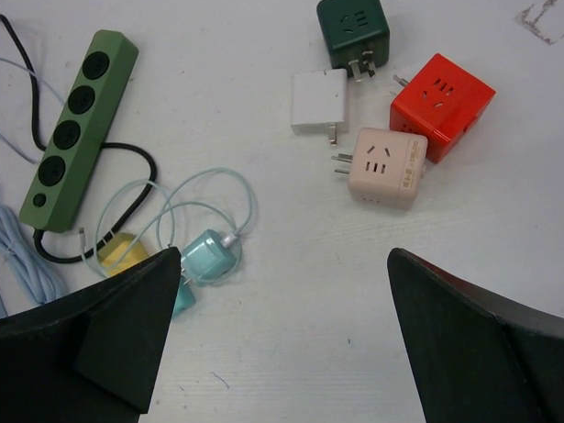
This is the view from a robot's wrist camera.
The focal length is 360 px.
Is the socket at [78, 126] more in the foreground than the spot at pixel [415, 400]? No
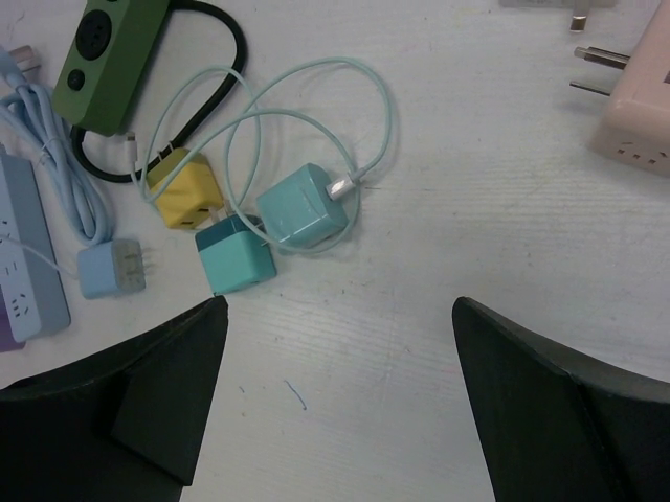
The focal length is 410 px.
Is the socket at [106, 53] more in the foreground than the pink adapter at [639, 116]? No
